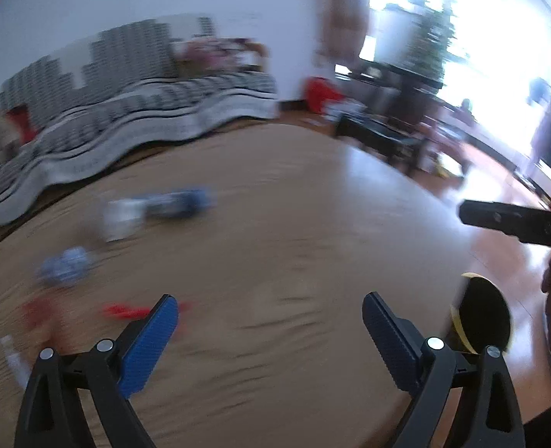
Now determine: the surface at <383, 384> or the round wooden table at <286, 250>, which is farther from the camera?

The round wooden table at <286, 250>

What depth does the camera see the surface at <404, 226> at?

290 mm

